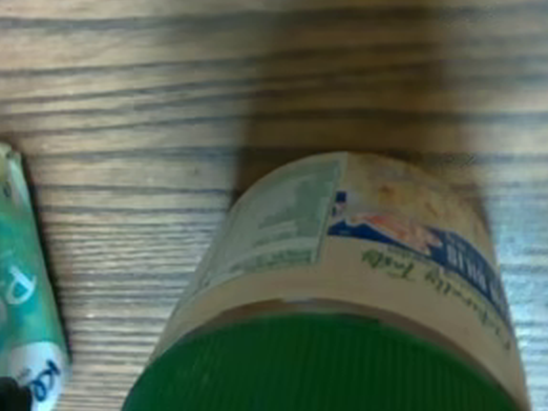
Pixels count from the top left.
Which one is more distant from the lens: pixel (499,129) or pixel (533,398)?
Pixel (533,398).

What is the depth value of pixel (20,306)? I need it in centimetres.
15.7 centimetres.

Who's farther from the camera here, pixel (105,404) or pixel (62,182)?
Pixel (105,404).

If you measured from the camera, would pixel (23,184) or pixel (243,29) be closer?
Pixel (243,29).

